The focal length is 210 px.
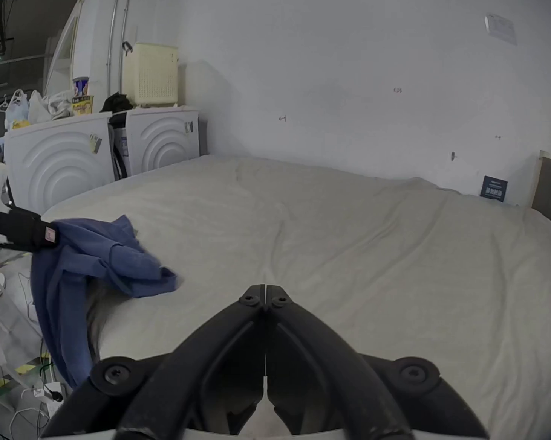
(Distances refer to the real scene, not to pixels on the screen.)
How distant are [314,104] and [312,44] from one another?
35.8cm

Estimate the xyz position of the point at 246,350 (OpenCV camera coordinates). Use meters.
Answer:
(-0.011, 0.054, 0.078)

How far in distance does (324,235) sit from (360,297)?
0.188 meters

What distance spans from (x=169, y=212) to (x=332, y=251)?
44.0 cm

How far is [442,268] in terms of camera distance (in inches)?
14.20

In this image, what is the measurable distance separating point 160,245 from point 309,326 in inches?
16.98

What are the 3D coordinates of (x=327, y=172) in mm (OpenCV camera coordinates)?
(254, -227, 997)

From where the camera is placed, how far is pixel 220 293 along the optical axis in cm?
32.6

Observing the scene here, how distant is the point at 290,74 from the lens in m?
1.039

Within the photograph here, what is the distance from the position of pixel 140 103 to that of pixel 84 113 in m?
0.489

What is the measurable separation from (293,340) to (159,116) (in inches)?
52.42

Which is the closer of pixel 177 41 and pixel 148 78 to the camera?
pixel 148 78

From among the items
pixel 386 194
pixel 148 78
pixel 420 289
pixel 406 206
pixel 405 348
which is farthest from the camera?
pixel 148 78

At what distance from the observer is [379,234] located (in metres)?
0.483

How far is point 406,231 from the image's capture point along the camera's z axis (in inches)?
19.41

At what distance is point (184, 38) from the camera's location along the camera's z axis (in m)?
1.221

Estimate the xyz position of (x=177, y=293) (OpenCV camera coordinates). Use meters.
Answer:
(-0.156, 0.123, 0.314)

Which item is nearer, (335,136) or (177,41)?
(335,136)

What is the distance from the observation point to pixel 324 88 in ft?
3.256

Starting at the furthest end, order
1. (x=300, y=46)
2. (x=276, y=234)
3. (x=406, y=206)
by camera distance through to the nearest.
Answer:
(x=300, y=46) > (x=406, y=206) > (x=276, y=234)

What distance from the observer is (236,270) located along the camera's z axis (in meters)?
0.376

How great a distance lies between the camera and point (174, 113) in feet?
3.645
